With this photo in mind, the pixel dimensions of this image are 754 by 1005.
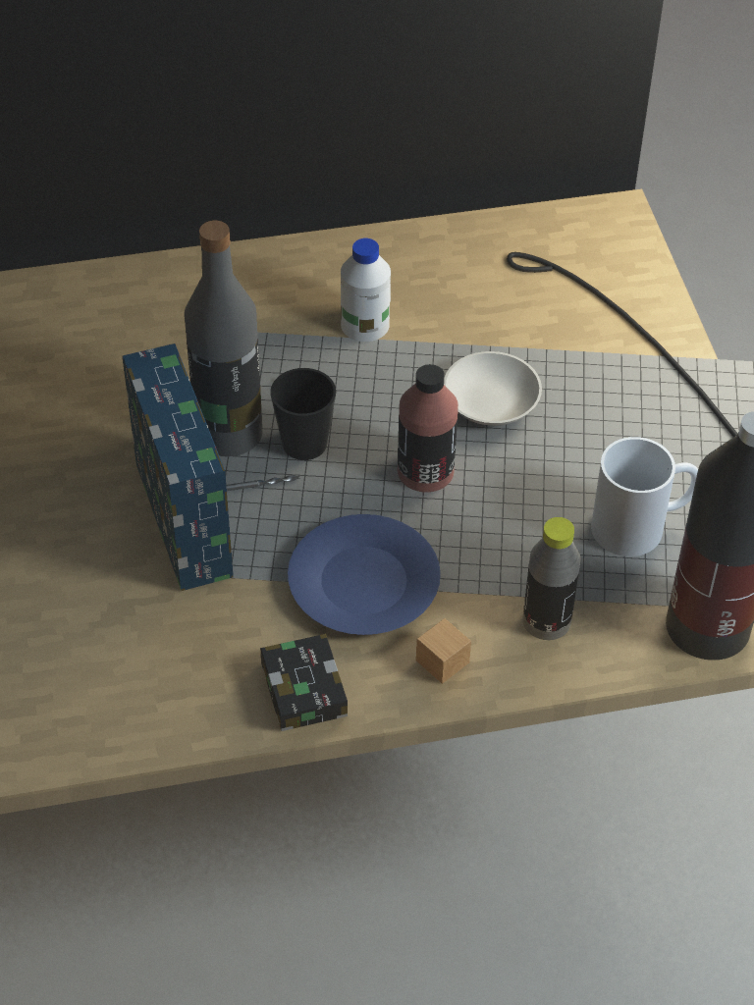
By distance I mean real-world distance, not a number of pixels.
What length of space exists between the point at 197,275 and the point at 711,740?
965 millimetres

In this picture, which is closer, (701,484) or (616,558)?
(701,484)

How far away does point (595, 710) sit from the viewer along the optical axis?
1.915m

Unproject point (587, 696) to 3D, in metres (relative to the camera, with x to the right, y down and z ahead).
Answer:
(0.212, 0.195, 1.903)

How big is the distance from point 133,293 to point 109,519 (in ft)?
1.155

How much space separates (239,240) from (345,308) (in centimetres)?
21.4

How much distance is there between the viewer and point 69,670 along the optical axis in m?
1.916

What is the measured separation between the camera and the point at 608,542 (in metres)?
2.014

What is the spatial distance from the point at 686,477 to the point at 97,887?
0.955m

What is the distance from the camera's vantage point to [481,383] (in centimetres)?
217.6

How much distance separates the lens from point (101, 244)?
7.743ft

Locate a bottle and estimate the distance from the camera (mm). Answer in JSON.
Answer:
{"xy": [224, 348], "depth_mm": 1974}

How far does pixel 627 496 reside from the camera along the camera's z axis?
1946mm

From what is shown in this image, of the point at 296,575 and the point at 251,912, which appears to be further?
the point at 251,912

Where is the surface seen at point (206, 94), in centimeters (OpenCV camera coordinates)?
(-20.0, -47.9, 221.8)

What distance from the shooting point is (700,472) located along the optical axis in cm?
178.2

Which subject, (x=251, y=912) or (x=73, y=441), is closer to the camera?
(x=73, y=441)

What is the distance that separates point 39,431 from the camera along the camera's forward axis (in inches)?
83.71
